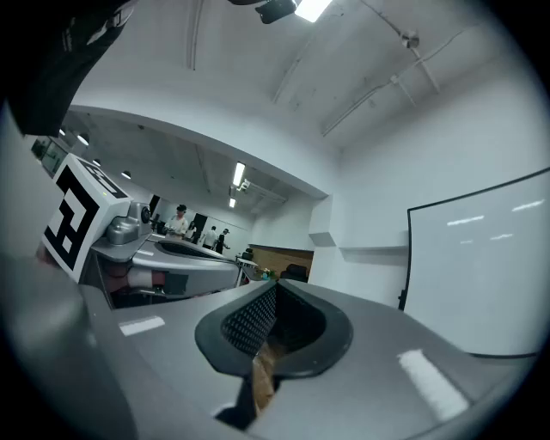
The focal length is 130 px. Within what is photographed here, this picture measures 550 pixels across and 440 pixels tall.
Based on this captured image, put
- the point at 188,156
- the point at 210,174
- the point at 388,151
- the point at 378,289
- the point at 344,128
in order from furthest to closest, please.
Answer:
the point at 210,174 → the point at 188,156 → the point at 344,128 → the point at 388,151 → the point at 378,289

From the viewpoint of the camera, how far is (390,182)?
1.048 metres

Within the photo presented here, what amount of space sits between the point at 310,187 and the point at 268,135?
0.850 meters

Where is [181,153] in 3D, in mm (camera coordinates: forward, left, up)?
(3567, 3207, 2158)

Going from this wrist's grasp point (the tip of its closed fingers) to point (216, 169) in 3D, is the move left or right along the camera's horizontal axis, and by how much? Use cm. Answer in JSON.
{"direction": "left", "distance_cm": 210.6}

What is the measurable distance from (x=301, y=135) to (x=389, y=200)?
4.622ft

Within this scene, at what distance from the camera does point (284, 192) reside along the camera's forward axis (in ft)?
12.643

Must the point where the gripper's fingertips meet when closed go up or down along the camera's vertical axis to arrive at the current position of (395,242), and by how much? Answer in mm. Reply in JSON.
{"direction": "down", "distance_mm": 164}

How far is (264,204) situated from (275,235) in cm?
203.9

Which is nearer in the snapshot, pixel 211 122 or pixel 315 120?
pixel 211 122

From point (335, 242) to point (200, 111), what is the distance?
2.273m

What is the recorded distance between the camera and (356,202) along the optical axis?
1416 millimetres

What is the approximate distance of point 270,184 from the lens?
155.08 inches

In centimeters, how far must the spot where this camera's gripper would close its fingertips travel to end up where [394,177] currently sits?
156.5

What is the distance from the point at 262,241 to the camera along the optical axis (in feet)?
14.440

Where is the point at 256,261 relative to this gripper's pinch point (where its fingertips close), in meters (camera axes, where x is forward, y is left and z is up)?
(4.786, 0.774, -1.693)

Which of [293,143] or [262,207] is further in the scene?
[262,207]

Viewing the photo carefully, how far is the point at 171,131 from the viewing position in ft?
3.671

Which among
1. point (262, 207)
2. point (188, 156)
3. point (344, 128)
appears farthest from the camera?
point (262, 207)

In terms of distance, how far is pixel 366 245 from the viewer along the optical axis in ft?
3.670

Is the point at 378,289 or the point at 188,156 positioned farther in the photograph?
the point at 188,156

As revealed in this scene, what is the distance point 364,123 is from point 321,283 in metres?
2.217

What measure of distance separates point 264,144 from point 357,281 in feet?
6.103

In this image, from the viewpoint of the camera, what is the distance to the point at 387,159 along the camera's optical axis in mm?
1126

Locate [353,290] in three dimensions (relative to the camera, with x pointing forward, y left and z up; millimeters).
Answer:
(1178, -837, -803)

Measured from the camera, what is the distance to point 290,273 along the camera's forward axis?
201.4cm

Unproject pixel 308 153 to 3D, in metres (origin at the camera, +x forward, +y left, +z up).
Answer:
(1.644, -0.431, 0.870)
